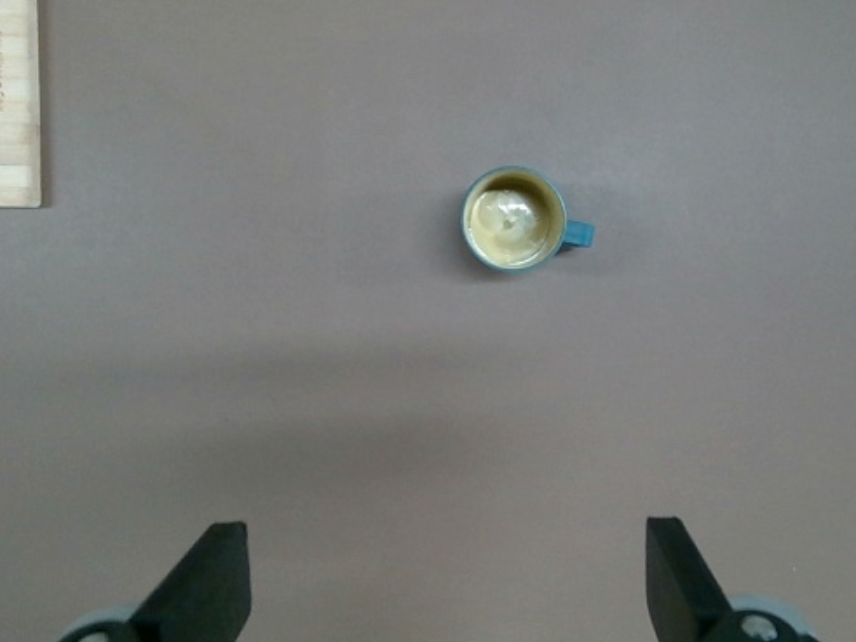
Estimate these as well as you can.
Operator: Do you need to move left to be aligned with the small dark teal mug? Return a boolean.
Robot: false
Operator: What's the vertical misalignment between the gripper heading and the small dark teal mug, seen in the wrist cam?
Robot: up: 0.065 m
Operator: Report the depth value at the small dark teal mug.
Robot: around 0.591 m
